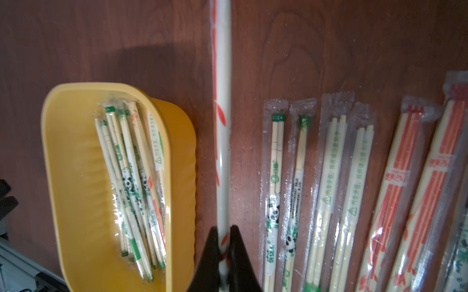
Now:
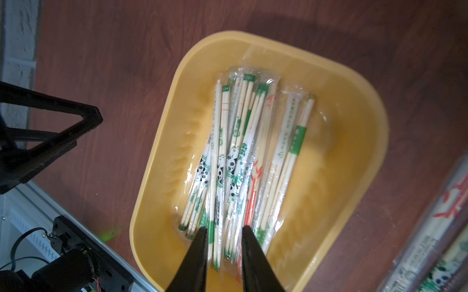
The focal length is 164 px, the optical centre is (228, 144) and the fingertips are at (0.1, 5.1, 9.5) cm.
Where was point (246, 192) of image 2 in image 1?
[152, 203]
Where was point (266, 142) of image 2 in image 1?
[145, 155]
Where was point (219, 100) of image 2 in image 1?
[101, 134]
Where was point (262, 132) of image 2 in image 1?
[139, 148]
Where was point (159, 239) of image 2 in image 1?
[105, 269]
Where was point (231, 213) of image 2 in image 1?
[149, 225]
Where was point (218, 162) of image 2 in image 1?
[118, 186]
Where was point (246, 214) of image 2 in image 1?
[158, 221]
